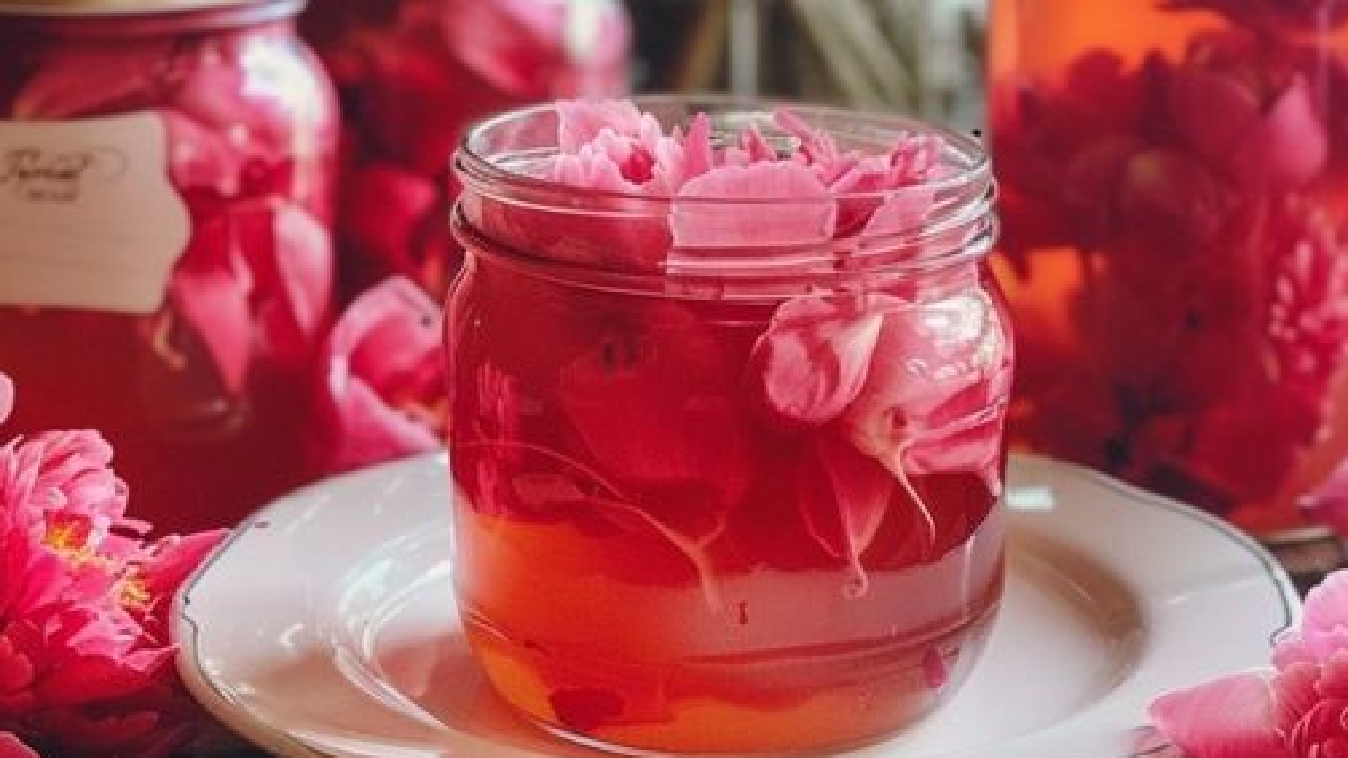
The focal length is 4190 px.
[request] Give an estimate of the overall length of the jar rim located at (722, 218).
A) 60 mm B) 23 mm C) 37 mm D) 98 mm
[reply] D
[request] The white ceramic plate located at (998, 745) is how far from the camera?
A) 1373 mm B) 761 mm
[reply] B
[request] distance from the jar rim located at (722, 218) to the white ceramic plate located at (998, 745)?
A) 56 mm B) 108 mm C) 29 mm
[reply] B
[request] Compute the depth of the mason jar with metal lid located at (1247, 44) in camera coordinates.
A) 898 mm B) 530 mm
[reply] A
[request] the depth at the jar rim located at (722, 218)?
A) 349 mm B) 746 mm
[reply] B
